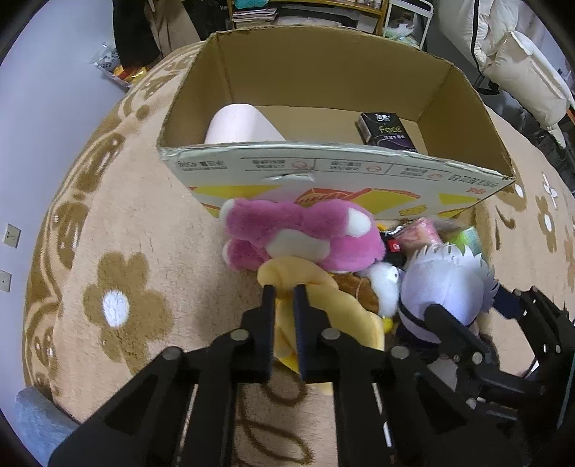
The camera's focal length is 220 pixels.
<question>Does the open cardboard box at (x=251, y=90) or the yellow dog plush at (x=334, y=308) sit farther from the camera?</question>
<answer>open cardboard box</answer>
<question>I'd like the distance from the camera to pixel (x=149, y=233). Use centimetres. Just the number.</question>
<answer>19</answer>
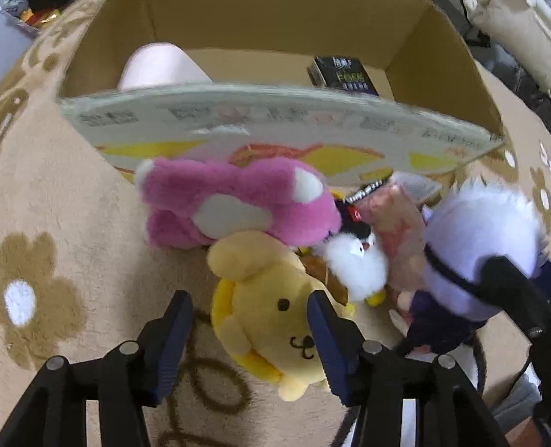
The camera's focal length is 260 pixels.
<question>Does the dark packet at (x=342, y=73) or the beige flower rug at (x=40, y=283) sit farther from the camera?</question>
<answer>dark packet</answer>
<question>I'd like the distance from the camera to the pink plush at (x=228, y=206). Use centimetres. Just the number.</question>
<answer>14</answer>
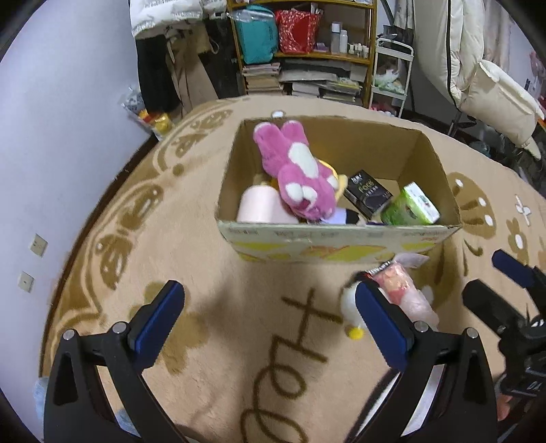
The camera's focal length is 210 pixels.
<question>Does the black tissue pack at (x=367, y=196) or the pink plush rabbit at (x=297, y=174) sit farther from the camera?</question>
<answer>black tissue pack</answer>
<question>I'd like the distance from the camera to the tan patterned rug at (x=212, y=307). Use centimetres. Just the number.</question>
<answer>24</answer>
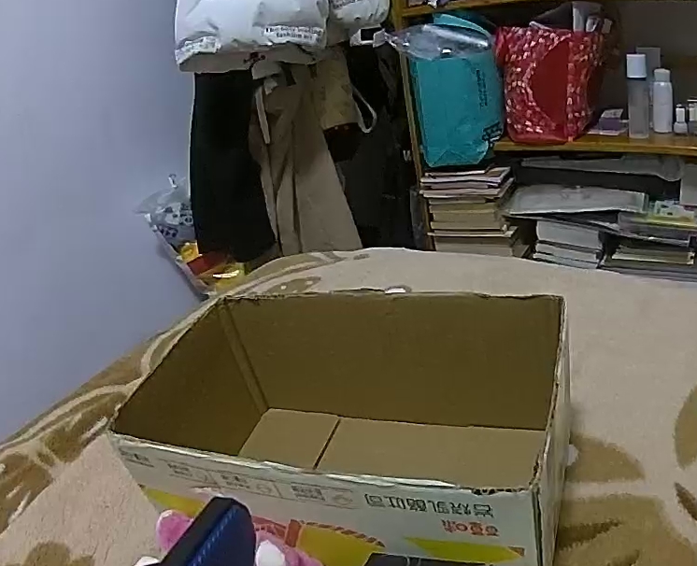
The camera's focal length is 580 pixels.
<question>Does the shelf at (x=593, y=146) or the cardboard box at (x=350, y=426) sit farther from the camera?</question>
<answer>shelf</answer>
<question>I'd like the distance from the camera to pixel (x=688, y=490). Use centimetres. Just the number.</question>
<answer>29</answer>
